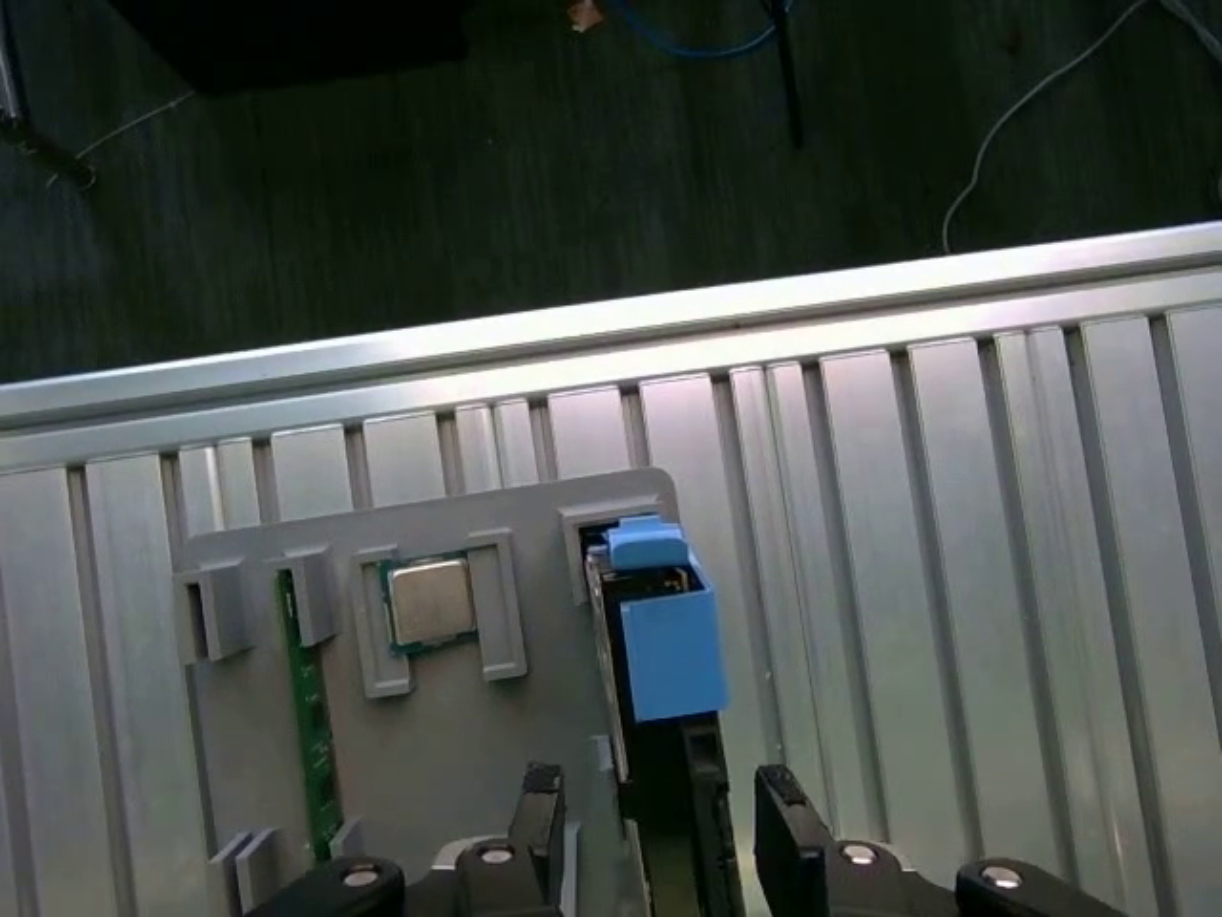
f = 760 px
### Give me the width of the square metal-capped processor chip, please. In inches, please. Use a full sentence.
A gripper closing on the square metal-capped processor chip needs an opening of about 1.2 inches.

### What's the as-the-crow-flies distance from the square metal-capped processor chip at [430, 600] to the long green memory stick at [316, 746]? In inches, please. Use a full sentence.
Between the square metal-capped processor chip at [430, 600] and the long green memory stick at [316, 746], the distance is 2.8 inches.

